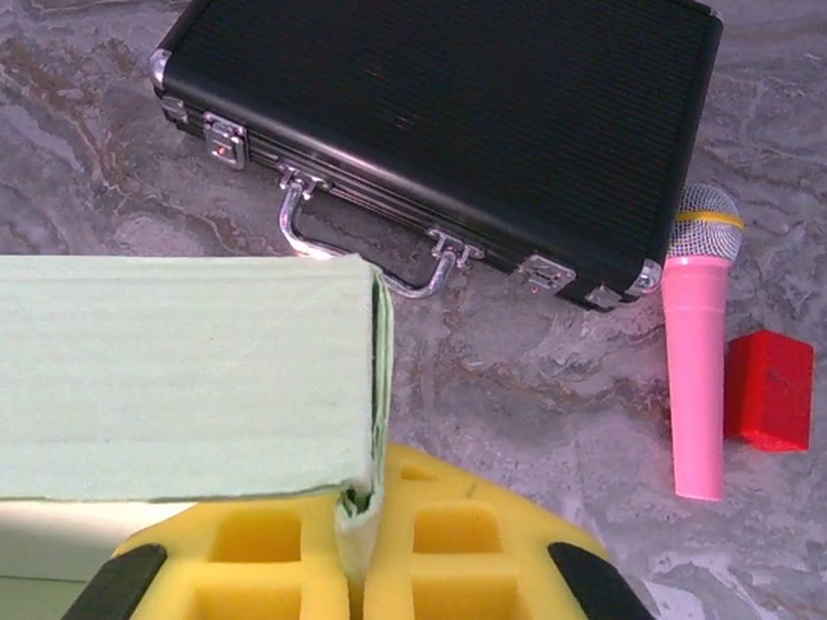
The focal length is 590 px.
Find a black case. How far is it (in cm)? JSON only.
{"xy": [433, 67], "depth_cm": 33.0}
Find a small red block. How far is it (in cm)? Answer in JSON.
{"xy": [768, 371], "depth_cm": 32.2}
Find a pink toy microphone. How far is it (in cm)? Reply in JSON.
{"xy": [705, 241], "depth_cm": 32.8}
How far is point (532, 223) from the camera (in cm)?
30.2
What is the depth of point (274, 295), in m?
0.062
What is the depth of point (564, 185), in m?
0.311
